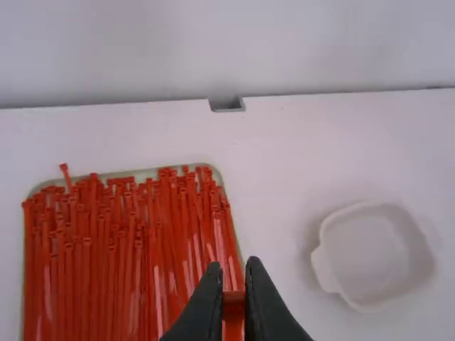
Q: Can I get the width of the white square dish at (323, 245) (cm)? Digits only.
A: 14.6
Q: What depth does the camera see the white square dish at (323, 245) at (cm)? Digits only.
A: 38.7
